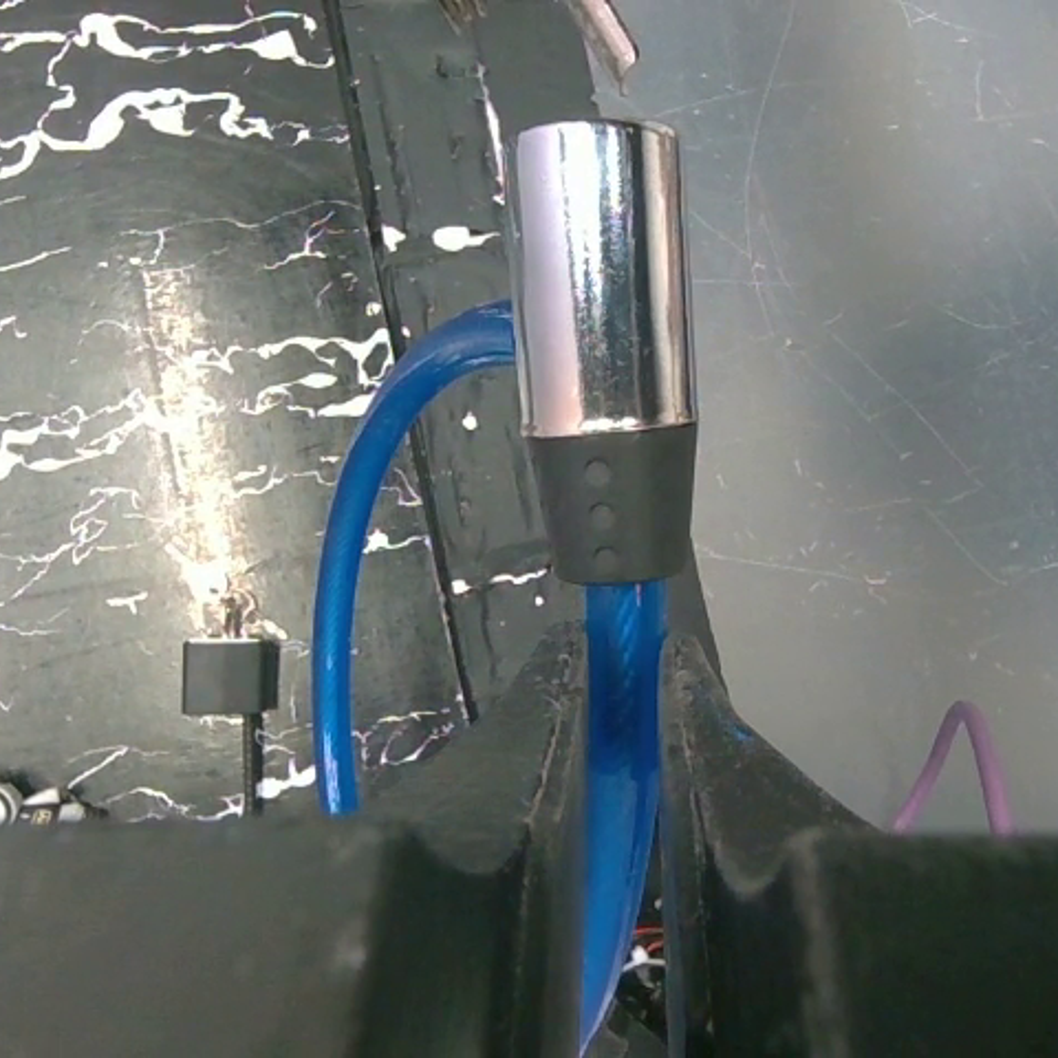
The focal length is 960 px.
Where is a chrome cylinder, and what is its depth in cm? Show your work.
Location: (594, 188)
Endpoints: (588, 123), (610, 433)
Apparent size = √((610 − 588)² + (433 − 123)²) = 311 px
Real size ≈ 3.8 cm
Depth = focal length × real size ÷ apparent size = 960 × 3.8 ÷ 311 = 11.7 cm
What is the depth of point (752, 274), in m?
0.49
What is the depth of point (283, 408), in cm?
43.3
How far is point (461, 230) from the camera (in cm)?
46.0
